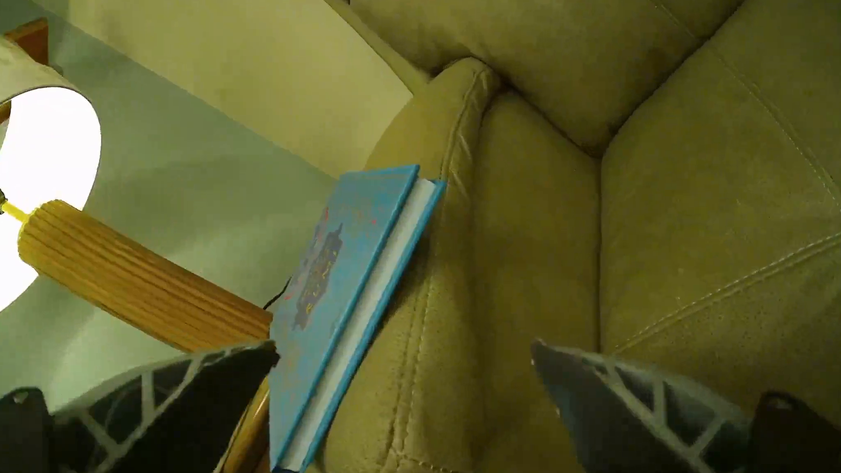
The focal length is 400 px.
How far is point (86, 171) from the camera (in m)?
0.741
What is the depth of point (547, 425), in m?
0.205
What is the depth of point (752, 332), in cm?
15.7
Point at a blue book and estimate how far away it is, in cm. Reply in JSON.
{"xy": [377, 213], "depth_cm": 19.8}
